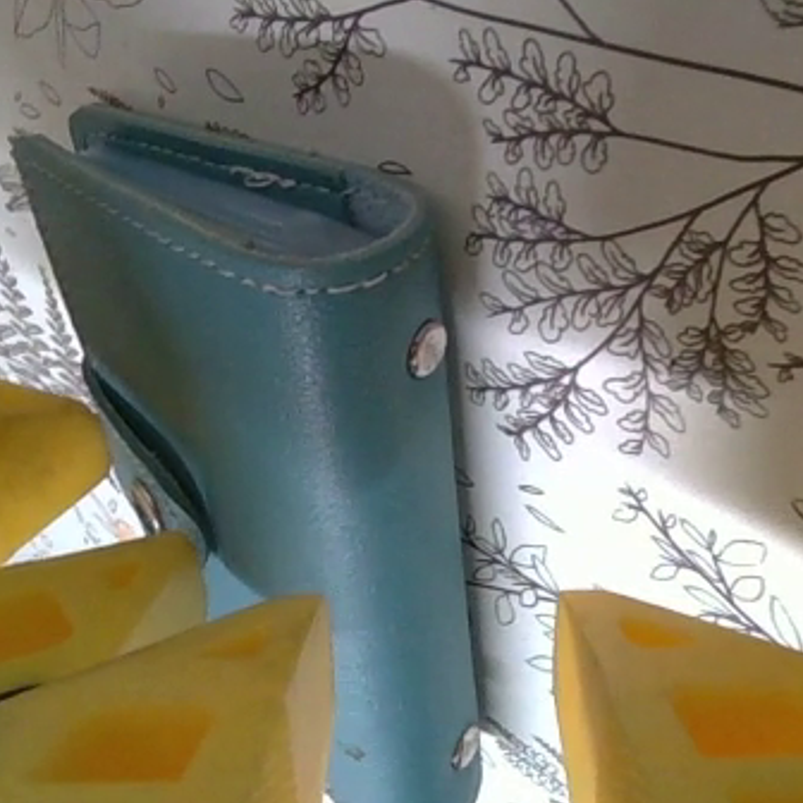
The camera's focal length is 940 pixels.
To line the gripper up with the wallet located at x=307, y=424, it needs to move 1.5 cm left.
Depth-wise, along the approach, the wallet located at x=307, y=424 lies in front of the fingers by 1.6 cm.
